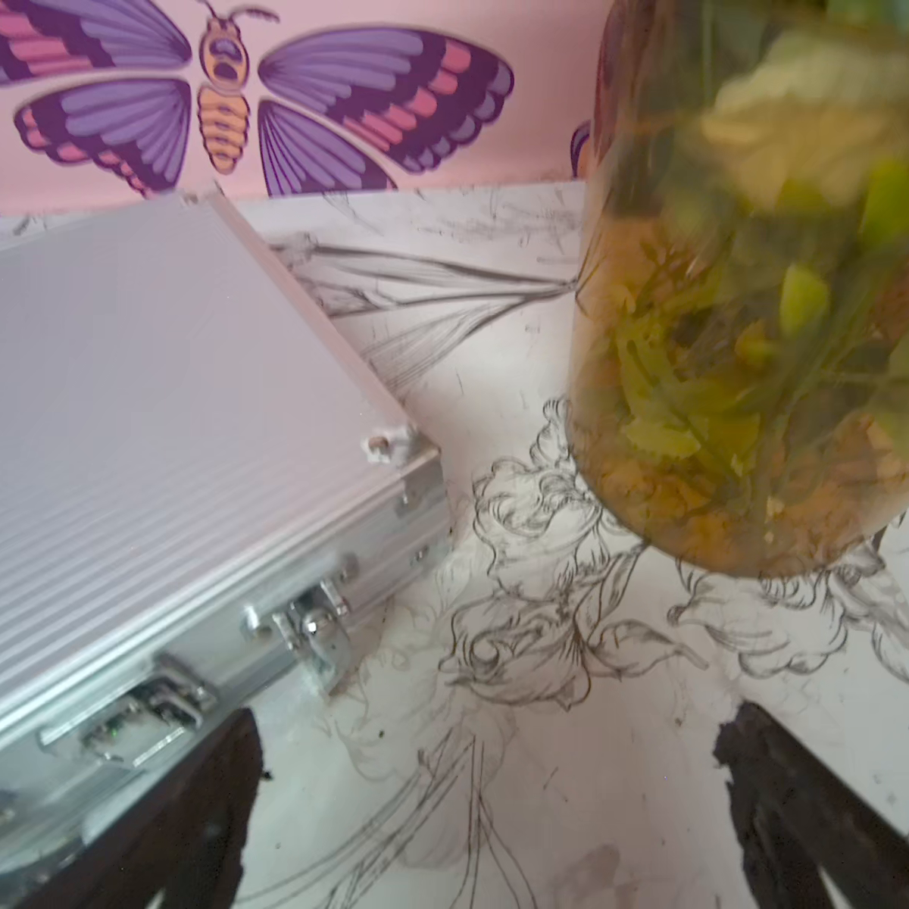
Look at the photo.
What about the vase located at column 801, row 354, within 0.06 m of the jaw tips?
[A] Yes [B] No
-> [B] No
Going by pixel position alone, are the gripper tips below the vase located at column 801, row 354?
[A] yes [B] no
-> [A] yes
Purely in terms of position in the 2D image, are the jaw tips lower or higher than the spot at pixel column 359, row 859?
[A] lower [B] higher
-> [B] higher
